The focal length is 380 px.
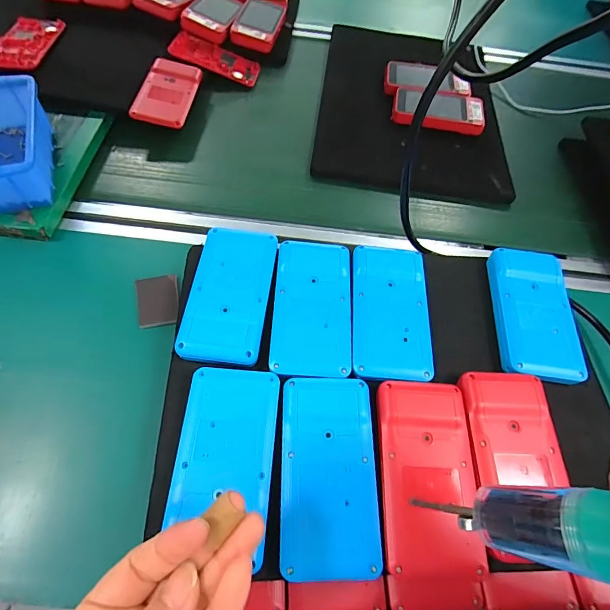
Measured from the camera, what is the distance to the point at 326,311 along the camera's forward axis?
30.2cm

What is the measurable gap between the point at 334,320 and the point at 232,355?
83 mm

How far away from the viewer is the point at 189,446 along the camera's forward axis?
246mm

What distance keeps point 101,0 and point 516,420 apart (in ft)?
2.358

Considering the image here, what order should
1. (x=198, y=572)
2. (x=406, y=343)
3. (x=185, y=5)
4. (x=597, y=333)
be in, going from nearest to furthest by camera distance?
1. (x=198, y=572)
2. (x=406, y=343)
3. (x=597, y=333)
4. (x=185, y=5)

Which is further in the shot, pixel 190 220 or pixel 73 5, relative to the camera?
pixel 73 5

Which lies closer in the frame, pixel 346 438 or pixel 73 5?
pixel 346 438

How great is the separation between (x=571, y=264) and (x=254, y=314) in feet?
1.237

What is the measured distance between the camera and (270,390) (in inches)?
10.48

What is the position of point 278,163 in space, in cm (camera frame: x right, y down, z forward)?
(-3.3, -17.6, 46.8)

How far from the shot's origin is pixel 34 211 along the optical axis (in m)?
0.370

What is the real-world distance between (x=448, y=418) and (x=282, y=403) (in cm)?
11.7

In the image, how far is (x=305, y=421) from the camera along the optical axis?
256 mm

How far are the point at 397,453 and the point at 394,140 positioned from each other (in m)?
0.397

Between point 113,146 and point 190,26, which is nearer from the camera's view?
point 113,146

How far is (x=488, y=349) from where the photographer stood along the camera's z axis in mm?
316

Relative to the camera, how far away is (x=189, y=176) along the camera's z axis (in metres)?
0.449

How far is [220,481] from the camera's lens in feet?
0.787

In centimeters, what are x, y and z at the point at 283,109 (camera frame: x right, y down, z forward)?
(-3.0, -27.2, 52.2)

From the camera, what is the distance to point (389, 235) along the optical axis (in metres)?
0.422

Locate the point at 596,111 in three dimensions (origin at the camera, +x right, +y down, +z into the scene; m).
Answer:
(0.403, -0.268, 0.519)

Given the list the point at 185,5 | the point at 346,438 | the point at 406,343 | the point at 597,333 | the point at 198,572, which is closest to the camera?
the point at 198,572

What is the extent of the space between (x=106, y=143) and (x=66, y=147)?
4.5cm
